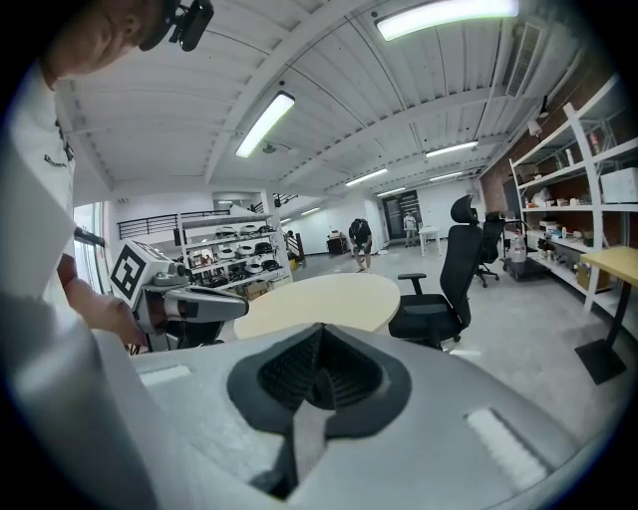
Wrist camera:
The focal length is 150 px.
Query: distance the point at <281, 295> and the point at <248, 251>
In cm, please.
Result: A straight line from the point at <281, 295> to the point at <248, 251> would be 205 cm long.
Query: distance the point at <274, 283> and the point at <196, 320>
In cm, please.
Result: A straight line from the point at <274, 283> to the point at <196, 320> would be 307 cm long.
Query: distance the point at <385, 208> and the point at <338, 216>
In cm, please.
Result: A straight line from the point at <385, 208> to the point at <338, 216> would be 191 cm long.
